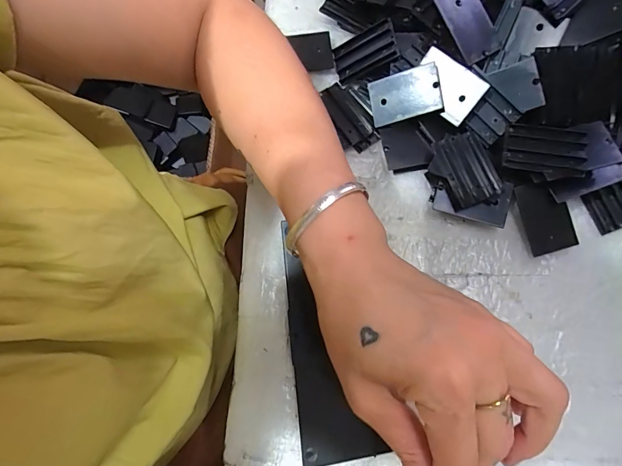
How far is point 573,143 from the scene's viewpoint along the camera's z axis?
0.807 feet

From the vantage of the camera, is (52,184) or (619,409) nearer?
(52,184)

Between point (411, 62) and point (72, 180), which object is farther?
point (411, 62)

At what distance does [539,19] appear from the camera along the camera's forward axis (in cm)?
26.4

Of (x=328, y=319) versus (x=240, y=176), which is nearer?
(x=328, y=319)

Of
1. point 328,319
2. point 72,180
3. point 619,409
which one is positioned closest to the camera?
point 328,319

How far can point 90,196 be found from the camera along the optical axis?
0.655ft

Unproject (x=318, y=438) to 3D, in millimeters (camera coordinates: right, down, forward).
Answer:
(6, 138, 240)

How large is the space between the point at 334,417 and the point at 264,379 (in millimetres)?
58

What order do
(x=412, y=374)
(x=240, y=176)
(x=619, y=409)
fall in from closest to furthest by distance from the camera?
(x=412, y=374)
(x=619, y=409)
(x=240, y=176)

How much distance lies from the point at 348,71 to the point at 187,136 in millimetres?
807

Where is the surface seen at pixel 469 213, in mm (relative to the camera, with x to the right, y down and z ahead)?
(123, -14, 270)

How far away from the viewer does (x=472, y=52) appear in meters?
0.27

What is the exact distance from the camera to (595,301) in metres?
0.26

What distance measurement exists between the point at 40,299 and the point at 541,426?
0.756 feet

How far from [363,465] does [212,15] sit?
0.31m

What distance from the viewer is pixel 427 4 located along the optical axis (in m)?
0.28

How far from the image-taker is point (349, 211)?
18.8cm

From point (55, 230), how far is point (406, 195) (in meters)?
0.23

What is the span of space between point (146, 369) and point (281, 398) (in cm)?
9.2

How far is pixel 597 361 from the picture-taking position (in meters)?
0.25

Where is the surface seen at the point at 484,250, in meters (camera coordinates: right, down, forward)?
(0.136, 0.014, 0.272)

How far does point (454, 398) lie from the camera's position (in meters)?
0.13
